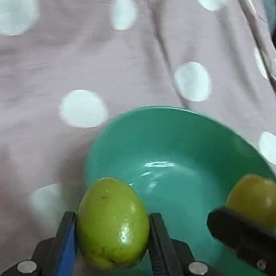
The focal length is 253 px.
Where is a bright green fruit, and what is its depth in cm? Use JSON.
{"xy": [113, 223], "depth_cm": 9.7}
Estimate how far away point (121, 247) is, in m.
0.094
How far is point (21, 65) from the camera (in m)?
0.295
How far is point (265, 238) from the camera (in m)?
0.093
